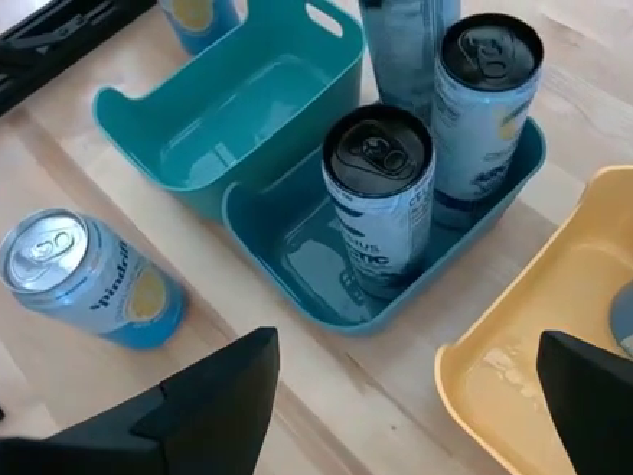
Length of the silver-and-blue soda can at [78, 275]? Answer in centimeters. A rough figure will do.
13

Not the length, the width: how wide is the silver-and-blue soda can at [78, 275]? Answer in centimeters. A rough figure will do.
6

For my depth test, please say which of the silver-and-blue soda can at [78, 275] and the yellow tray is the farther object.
yellow tray

